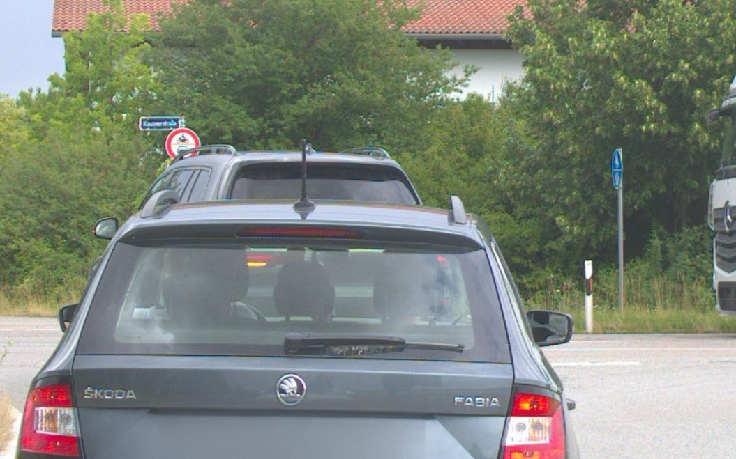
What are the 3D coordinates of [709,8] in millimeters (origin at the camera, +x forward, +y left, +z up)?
(40418, -5787, 3732)

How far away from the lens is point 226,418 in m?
6.18

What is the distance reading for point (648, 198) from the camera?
1645 inches

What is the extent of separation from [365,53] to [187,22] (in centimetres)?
421

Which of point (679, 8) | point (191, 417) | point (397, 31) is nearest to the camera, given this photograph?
point (191, 417)

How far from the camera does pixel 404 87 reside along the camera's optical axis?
4768 cm

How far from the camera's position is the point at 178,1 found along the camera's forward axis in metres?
60.2

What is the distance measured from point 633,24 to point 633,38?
0.97 meters

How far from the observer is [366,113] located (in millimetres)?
48078

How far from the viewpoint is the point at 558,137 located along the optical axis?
1751 inches

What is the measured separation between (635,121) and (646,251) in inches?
198

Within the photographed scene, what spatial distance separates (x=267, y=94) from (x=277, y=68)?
1.46 m

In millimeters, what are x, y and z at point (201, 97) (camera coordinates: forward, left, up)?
(47627, 3304, 2618)

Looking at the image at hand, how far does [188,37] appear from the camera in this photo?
49.6 meters

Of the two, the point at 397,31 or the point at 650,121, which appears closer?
the point at 650,121

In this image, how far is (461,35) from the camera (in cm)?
5791

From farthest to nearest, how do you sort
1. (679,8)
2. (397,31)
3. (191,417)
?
(397,31) > (679,8) > (191,417)

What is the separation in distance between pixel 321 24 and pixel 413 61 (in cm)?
205

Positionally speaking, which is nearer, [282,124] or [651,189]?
[651,189]

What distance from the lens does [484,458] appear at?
6.24 meters

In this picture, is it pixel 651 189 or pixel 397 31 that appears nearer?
pixel 651 189

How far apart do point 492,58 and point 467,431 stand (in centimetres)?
5271

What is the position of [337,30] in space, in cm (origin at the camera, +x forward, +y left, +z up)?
(4792, 61, 396)
